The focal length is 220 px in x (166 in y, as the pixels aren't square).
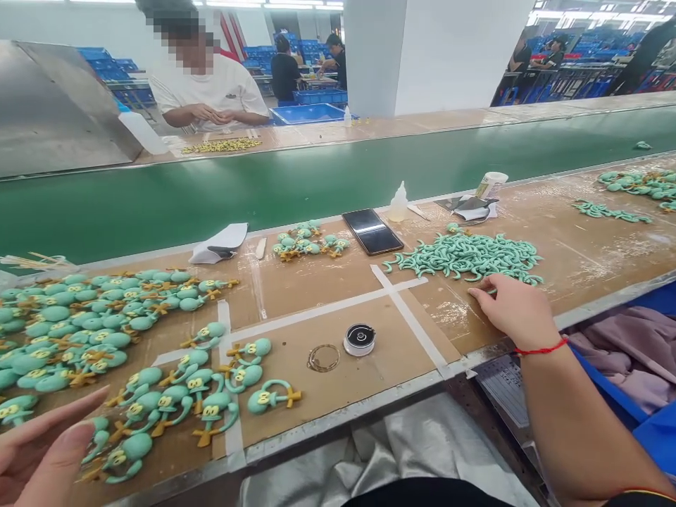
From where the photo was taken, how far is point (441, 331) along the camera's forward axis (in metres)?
0.298

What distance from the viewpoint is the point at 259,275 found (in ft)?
1.336

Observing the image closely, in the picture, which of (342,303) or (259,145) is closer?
(342,303)

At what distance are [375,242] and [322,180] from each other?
3.692 ft

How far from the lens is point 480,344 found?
282 mm

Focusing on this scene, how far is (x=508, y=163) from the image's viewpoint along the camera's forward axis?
4.458ft

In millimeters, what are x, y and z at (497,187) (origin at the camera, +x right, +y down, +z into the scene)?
(371, -204, 481)

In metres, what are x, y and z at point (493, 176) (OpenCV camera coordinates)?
(0.363, -0.240, 0.482)

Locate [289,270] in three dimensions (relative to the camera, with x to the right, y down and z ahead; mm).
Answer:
(-83, 40, 408)

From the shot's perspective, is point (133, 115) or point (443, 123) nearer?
point (133, 115)

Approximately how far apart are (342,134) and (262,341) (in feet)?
3.798

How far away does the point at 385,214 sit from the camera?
1.652 ft

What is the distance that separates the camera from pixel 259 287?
1.273 ft

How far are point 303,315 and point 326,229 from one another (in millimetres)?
241

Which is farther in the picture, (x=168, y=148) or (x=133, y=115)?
(x=168, y=148)

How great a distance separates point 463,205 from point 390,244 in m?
0.241

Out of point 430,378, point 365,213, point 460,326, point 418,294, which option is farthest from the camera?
point 365,213

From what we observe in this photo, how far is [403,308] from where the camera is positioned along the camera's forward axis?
12.82 inches

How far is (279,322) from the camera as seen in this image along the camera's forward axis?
33.2cm

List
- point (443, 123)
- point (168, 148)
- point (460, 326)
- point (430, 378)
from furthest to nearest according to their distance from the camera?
1. point (443, 123)
2. point (168, 148)
3. point (460, 326)
4. point (430, 378)

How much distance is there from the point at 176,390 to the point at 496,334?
40.3cm

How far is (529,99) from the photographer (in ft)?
12.203

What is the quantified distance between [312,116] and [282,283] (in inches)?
72.76
